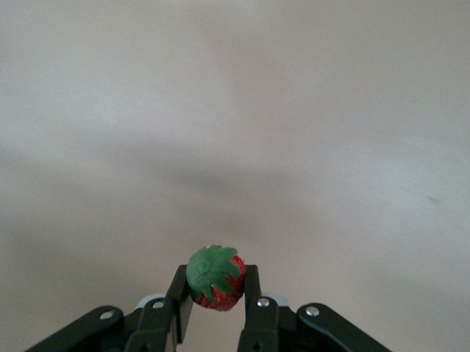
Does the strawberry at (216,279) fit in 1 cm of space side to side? Nope
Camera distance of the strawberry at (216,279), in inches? 5.3 in
